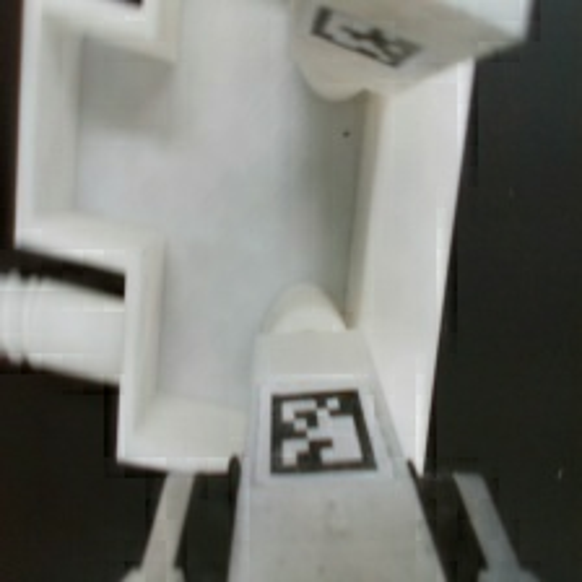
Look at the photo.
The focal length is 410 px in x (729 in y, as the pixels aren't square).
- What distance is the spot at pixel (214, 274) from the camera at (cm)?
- Approx. 14.4 cm
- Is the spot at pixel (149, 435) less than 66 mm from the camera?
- No
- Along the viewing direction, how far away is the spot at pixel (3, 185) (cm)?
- Approx. 13.9 cm
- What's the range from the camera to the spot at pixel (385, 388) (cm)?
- Approx. 12.2 cm
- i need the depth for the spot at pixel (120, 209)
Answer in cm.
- Approx. 14.0 cm
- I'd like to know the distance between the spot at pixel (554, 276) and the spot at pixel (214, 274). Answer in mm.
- Approx. 123 mm
